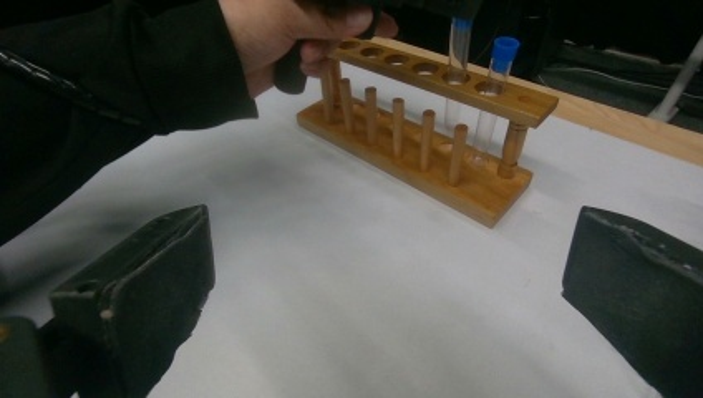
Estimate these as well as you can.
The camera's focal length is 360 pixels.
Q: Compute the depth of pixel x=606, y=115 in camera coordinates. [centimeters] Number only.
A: 42.1
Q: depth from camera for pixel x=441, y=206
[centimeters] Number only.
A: 30.6
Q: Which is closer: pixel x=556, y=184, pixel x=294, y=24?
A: pixel x=294, y=24
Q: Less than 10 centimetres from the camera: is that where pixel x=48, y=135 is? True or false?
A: False.
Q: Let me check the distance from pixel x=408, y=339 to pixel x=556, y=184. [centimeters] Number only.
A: 19.7
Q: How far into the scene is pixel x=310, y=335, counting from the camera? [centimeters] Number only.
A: 23.2
